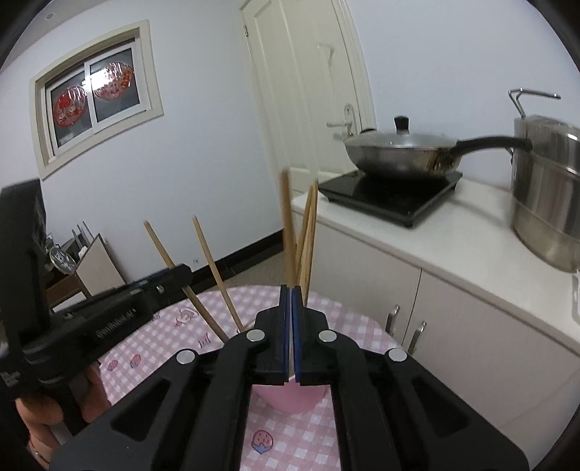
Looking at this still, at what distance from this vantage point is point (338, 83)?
79.7 centimetres

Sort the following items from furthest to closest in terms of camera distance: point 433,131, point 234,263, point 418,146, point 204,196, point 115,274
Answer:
point 234,263 > point 204,196 > point 115,274 > point 433,131 > point 418,146

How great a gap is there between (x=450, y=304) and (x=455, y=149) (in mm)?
269

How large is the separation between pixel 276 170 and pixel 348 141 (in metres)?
1.169

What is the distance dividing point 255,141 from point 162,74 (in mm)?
870

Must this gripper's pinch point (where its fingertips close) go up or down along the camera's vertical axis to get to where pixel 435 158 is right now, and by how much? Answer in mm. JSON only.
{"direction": "up", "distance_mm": 188}

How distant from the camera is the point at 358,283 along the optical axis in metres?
0.467

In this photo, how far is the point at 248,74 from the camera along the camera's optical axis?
1.310 m

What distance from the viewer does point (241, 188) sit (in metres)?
1.617

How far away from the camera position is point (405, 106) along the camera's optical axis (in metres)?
0.614

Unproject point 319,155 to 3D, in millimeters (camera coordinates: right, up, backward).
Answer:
(165, 439, -1153)

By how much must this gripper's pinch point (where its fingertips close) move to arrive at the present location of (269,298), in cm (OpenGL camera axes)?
(-3.7, -7.6, -26.6)

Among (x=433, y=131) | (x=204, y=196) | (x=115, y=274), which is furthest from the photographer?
(x=204, y=196)

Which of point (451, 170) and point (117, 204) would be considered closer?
point (451, 170)

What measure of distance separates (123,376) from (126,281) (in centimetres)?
142.2

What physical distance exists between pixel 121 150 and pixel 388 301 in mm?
1601

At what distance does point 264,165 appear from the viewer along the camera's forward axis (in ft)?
5.403

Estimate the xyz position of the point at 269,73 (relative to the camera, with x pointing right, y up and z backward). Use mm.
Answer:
(-123, 1035, -1149)

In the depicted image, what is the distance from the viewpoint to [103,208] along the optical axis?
1.114 metres

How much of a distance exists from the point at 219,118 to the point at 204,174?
1.353ft

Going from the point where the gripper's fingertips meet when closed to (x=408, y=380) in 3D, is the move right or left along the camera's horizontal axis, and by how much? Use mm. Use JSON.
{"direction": "right", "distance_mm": 37}

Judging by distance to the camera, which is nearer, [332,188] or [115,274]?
[332,188]

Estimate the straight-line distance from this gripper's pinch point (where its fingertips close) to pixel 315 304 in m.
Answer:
0.247

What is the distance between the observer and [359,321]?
12.19 inches

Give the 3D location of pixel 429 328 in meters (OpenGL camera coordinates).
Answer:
(0.255, -0.166, -0.326)

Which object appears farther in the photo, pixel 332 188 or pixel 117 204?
pixel 117 204

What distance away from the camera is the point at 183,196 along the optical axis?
1.413 m
